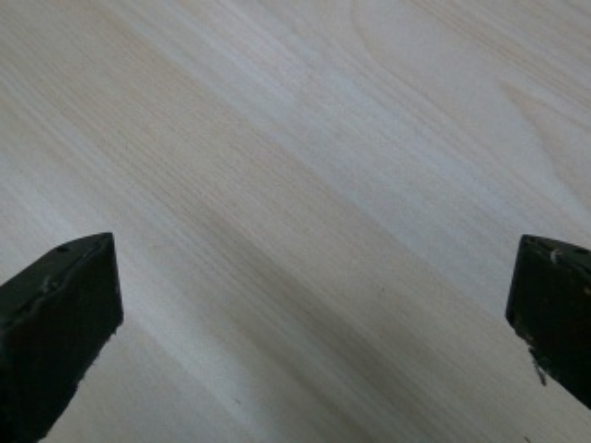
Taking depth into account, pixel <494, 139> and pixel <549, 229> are 37 mm apart.
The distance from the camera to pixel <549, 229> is 141 mm.
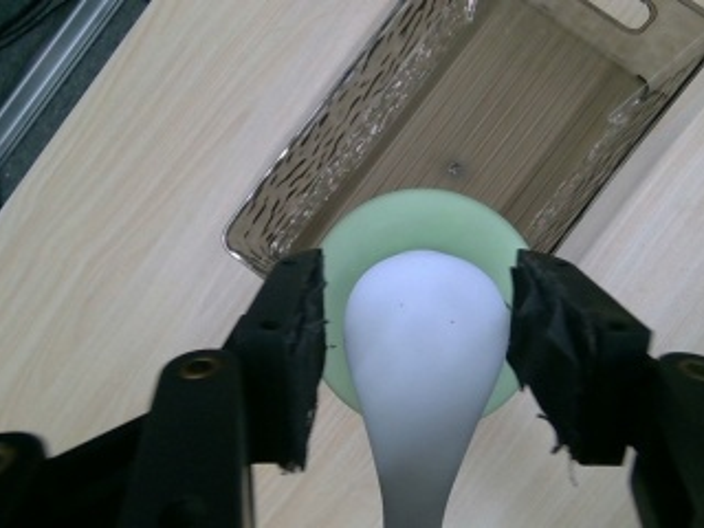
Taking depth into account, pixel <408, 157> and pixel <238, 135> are 127 mm apart.
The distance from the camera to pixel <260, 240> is 326 mm.
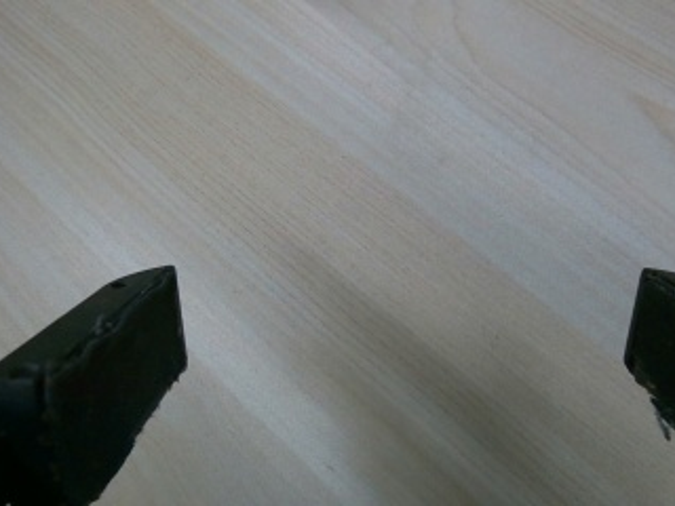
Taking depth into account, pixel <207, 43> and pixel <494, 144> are 110 mm apart.
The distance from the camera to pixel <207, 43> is 170 mm.
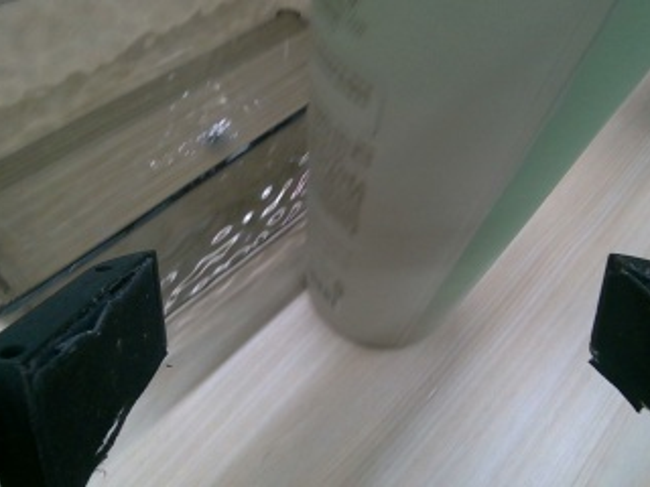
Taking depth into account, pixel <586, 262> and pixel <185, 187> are 231 mm apart.
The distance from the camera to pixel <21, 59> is 239 mm.
